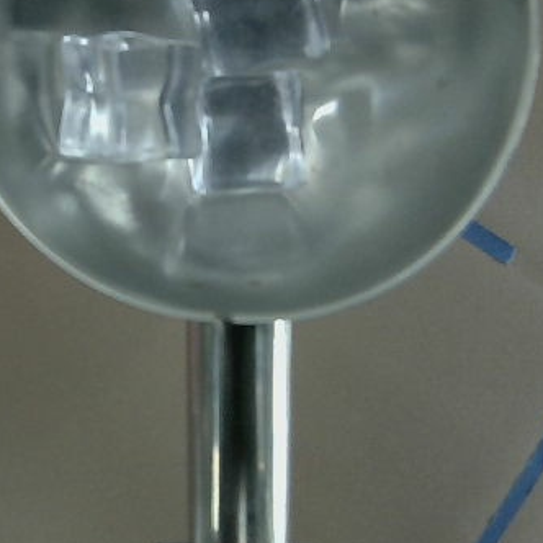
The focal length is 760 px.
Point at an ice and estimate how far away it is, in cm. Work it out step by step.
Position in the image: (251, 112)
Opposite edges: (242, 78), (249, 190)
Apparent size = √((249 − 242)² + (190 − 78)²) = 112 px
Real size ≈ 2.2 cm
Depth = focal length × real size / apparent size = 760 × 2.2 / 112 = 14.9 cm
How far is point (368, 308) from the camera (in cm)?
35.9
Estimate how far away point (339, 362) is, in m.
0.359
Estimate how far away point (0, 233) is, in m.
0.334
